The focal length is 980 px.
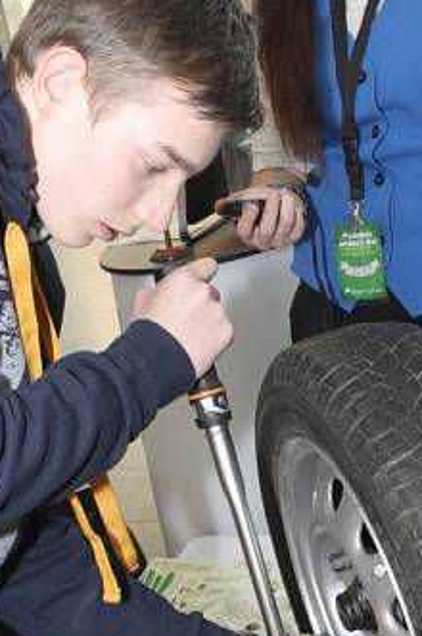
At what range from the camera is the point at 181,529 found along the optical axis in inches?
111

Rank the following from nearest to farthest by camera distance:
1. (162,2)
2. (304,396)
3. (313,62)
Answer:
(162,2) < (304,396) < (313,62)

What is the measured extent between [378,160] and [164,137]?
767 mm

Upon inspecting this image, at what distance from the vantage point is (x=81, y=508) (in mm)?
1145

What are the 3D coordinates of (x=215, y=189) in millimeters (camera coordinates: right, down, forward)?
(14, -349, 2689)

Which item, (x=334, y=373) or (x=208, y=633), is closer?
(x=334, y=373)

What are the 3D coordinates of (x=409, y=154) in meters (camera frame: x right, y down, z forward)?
(0.32, -0.26, 1.58)

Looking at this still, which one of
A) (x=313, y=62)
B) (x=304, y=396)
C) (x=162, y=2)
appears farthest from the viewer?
(x=313, y=62)

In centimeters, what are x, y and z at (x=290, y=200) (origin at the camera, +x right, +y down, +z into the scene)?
(14, -20, 171)

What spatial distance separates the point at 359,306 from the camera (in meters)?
1.68

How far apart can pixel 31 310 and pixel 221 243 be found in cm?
156

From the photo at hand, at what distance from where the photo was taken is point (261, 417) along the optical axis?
1.25 m

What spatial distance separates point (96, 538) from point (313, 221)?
0.84m

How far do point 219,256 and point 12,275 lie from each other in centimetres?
149

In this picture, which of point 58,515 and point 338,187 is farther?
point 338,187

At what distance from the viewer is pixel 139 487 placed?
387 cm

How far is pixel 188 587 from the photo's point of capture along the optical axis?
2.17m

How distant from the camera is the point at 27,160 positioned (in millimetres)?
970

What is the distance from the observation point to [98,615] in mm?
1224

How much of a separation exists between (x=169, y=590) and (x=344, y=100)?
3.76 ft

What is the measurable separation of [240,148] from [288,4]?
48 cm

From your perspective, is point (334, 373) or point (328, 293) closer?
point (334, 373)

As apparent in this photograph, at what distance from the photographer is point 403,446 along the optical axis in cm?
93
